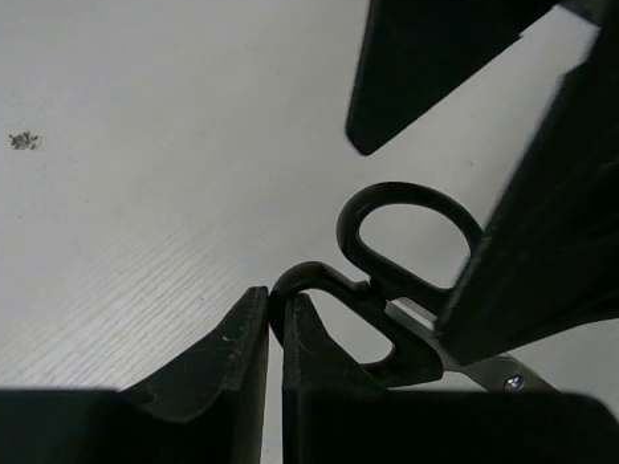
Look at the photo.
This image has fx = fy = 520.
How much farther the surface at <468, 294> is than the surface at <609, 15> from the camera: 3.1 centimeters.
Depth-wise, of the surface at <353, 252> and the surface at <423, 403>, the nearer is the surface at <423, 403>.
The depth of the surface at <562, 293> is 9.9 centimeters.
The distance from the camera to the surface at <157, 326> is 31.9 centimeters.
The segment joining the surface at <353, 252> and the surface at <468, 294> has a length of 3.9 centimeters.
